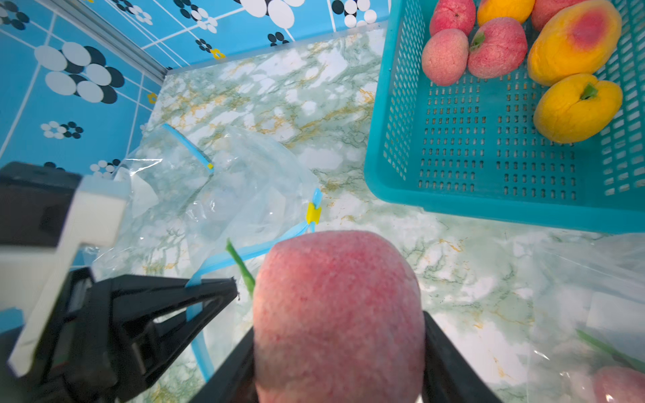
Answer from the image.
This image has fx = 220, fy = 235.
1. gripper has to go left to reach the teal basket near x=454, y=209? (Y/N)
N
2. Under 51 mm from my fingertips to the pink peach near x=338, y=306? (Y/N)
Y
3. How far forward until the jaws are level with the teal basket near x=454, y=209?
0.108 m
